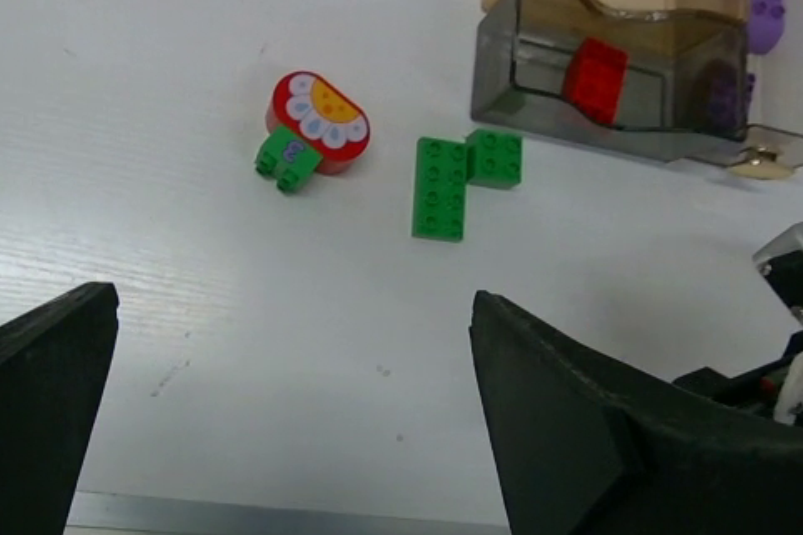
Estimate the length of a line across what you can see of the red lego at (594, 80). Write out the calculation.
True size ≈ 3.7 cm
Endpoints: (567, 74), (622, 87)
Apparent size = √((622 - 567)² + (87 - 74)²) = 57 px
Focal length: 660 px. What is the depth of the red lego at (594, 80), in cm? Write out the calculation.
Distance from the camera = focal length · true size / apparent size = 660 · 3.7 / 57 = 42.8 cm
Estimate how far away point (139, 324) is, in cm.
36.9
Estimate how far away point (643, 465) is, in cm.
7.0
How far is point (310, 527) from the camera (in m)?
0.37
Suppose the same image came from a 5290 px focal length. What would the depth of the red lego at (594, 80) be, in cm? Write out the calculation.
Distance from the camera = focal length · true size / apparent size = 5290 · 3.7 / 57 = 343.4 cm
